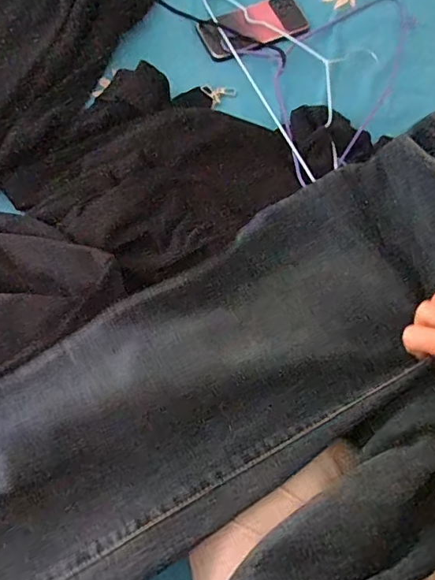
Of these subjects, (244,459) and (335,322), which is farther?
(335,322)

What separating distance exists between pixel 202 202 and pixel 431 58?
43.2cm

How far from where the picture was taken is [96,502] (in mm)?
422

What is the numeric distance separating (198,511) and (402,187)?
1.332 ft

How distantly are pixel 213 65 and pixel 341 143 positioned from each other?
0.22 metres

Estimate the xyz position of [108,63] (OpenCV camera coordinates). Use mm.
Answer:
(-157, -325, 702)

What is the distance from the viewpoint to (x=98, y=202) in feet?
1.86

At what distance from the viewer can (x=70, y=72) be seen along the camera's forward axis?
66.7cm

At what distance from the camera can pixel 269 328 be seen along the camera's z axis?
1.527 feet

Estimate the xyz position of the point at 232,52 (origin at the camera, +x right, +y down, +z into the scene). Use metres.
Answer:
(0.021, -0.337, 0.696)

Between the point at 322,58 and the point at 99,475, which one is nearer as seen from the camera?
the point at 99,475

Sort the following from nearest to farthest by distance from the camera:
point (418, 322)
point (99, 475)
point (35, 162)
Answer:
point (99, 475) → point (418, 322) → point (35, 162)

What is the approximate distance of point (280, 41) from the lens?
2.331 feet

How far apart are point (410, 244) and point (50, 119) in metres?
0.48

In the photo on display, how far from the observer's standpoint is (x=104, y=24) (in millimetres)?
697

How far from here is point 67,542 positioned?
419 mm

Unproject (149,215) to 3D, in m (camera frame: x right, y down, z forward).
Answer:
(-0.078, -0.085, 0.554)

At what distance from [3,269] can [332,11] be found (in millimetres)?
613

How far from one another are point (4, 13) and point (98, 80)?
15.0 centimetres

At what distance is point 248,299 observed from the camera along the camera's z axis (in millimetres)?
474

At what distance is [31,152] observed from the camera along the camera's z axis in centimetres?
62.3

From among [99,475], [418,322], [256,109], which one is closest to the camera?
[99,475]

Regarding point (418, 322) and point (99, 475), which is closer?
point (99, 475)
